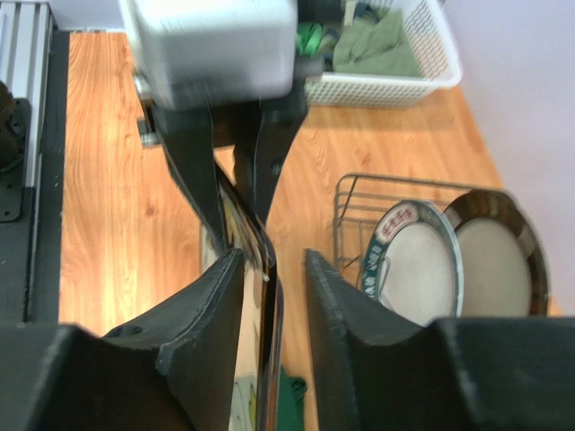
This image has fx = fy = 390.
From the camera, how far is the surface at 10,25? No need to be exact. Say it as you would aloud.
Sixty-two centimetres.

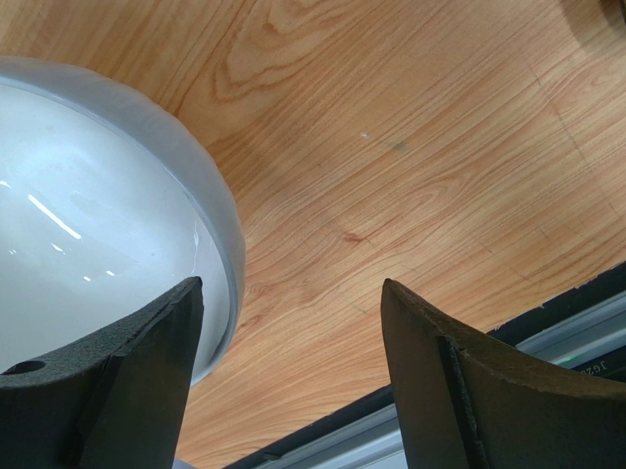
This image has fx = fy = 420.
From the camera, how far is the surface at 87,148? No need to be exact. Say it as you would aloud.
Sixteen centimetres.

